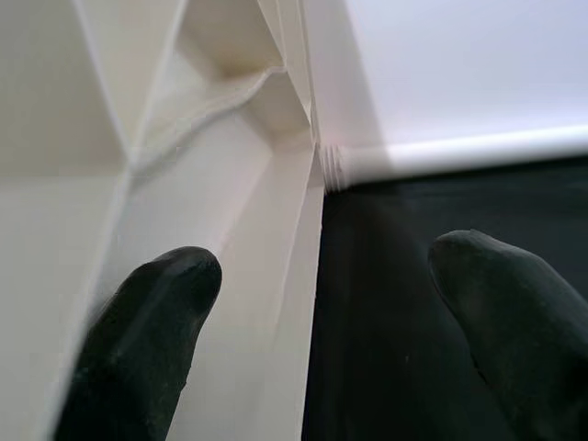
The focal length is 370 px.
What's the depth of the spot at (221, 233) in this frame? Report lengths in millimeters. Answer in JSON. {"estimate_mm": 168}
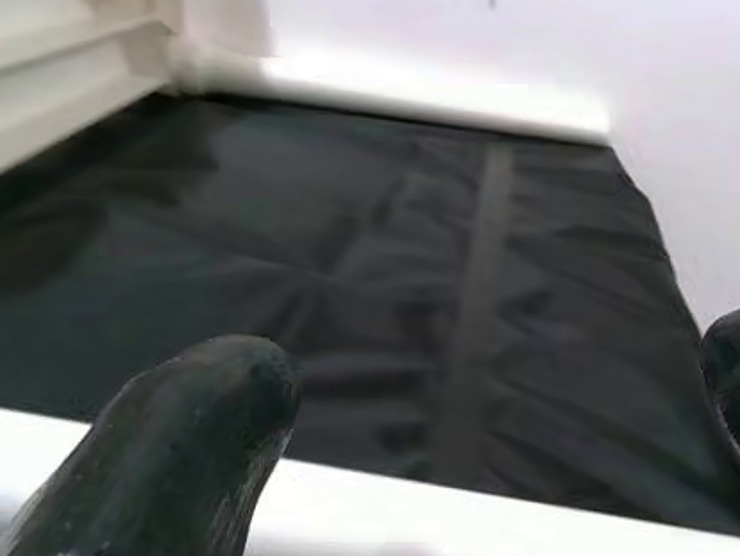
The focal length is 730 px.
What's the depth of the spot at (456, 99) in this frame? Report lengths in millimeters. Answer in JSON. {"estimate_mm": 636}
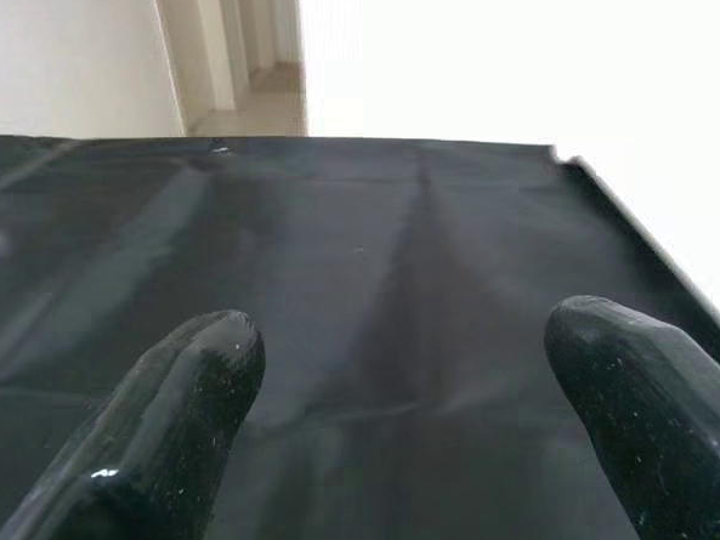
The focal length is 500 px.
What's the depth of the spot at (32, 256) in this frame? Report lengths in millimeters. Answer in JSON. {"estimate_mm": 319}
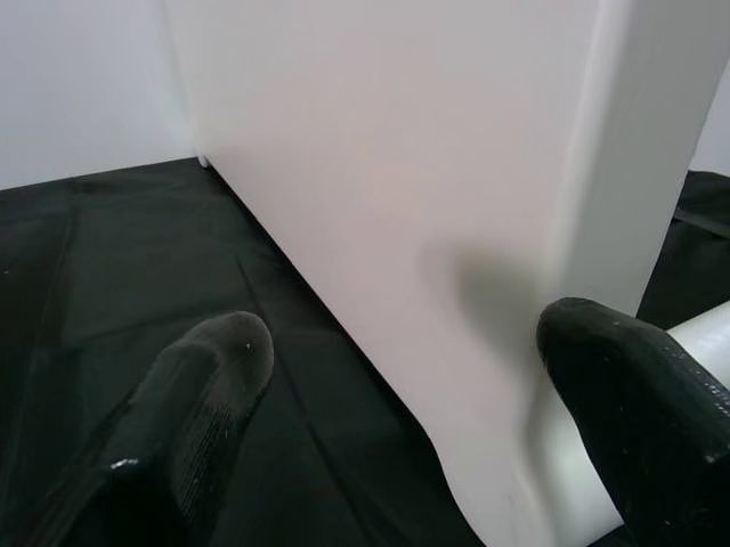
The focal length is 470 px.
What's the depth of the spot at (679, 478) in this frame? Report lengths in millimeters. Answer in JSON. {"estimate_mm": 62}
